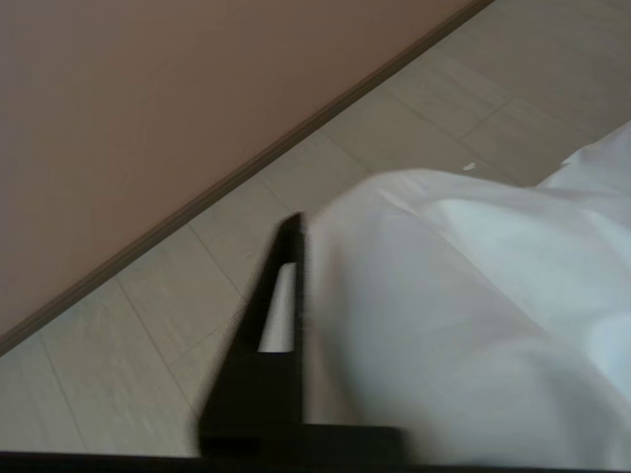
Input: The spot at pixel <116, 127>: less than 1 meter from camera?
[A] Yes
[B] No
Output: A
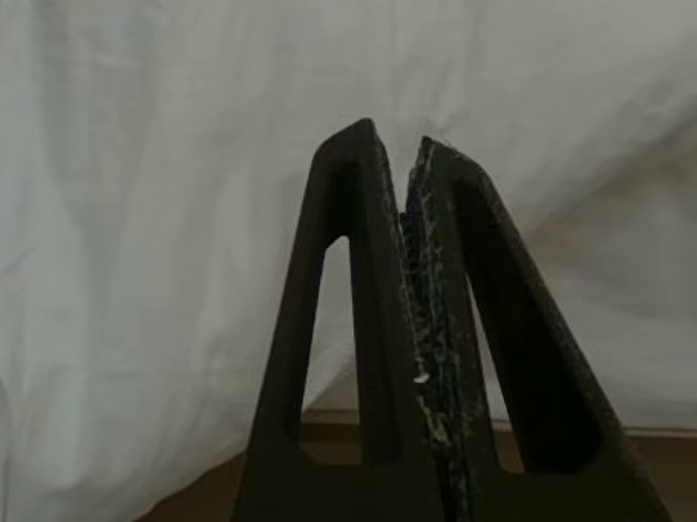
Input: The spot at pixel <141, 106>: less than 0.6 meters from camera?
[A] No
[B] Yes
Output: B
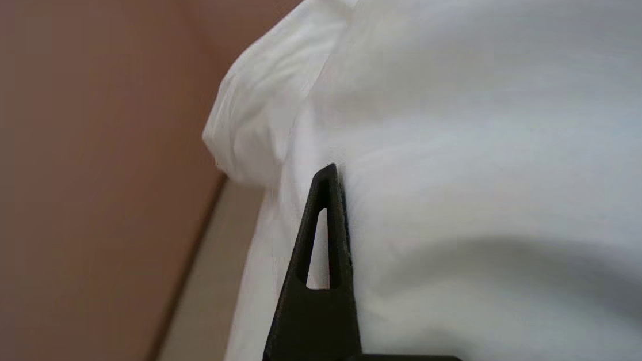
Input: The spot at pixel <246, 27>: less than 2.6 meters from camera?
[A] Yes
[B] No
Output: A
